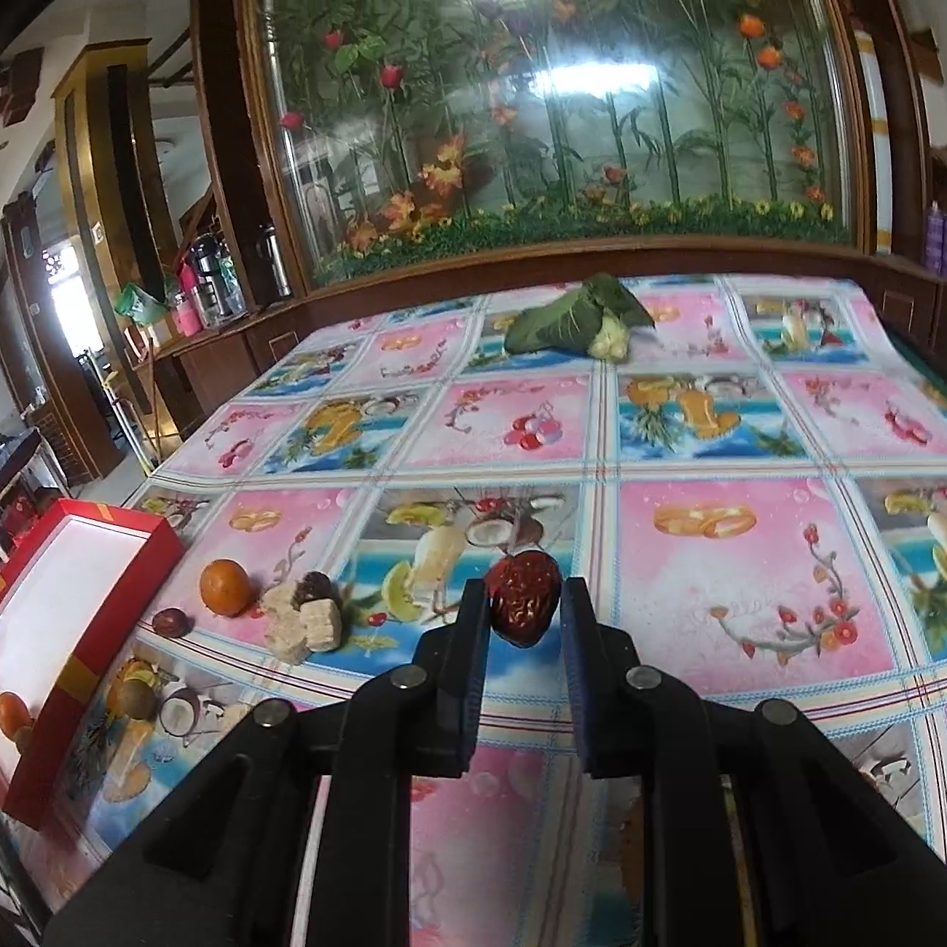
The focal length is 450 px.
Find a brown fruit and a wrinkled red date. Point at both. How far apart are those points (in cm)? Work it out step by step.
Brown fruit: pixel (225, 586), depth ≈ 20.0 cm
Wrinkled red date: pixel (524, 583), depth ≈ 12.1 cm
Gap across the image ≈ 16.4 cm
Depth gap = 20.0 - 12.1 = 7.9 cm
Distance = √(gap across the image² + depth gap²) = √(16.4² + 7.9²) = 18.2 cm
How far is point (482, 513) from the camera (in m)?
0.247
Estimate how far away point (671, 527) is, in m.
0.216
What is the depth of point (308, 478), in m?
0.310
